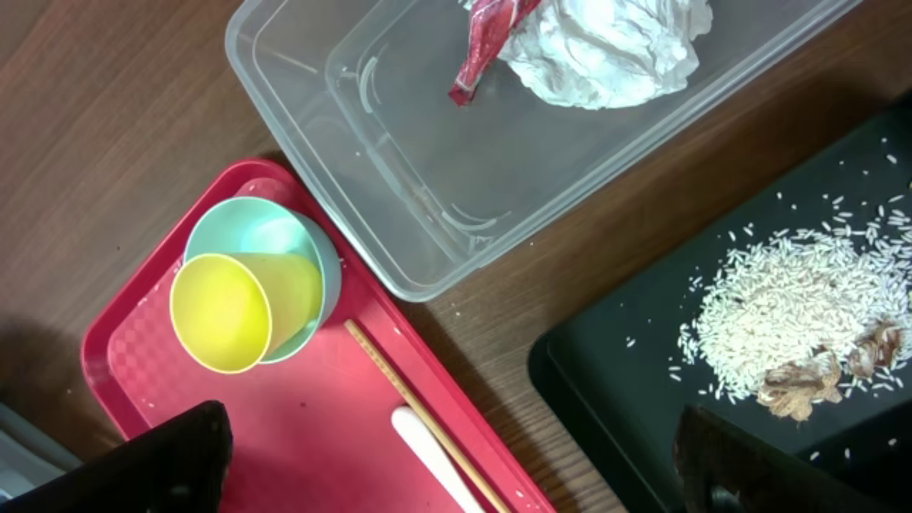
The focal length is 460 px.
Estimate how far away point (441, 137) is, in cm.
32.7
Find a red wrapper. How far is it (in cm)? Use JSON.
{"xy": [485, 42], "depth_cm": 28.6}
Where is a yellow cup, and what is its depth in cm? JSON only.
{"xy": [234, 308], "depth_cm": 31.0}
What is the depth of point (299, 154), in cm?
24.7
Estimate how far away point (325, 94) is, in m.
0.33
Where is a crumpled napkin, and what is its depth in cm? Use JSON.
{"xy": [606, 42], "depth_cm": 26.3}
